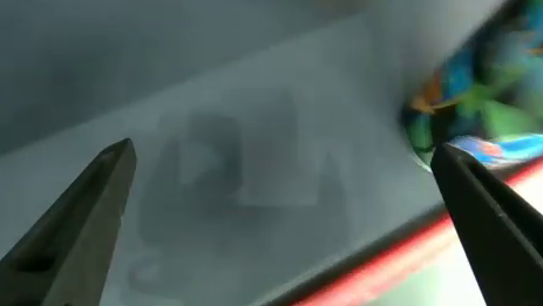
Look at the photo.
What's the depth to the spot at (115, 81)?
The spot at (115, 81) sits about 9.7 in away.
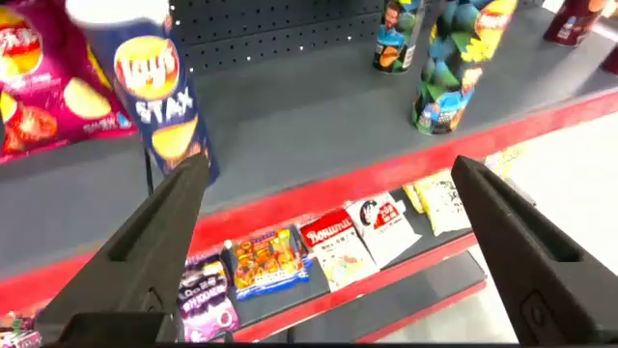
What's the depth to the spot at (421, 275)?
The spot at (421, 275) sits about 46.5 in away.
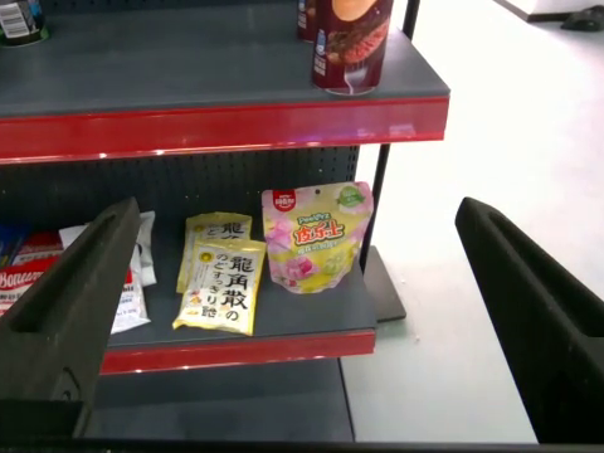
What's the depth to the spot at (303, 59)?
The spot at (303, 59) sits about 17.8 in away.
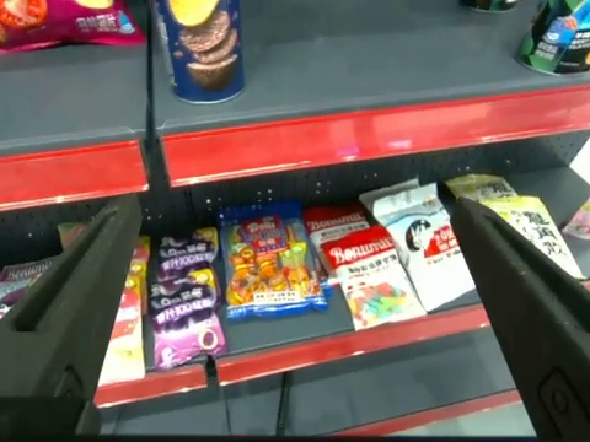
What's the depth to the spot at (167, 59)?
The spot at (167, 59) sits about 13.0 in away.
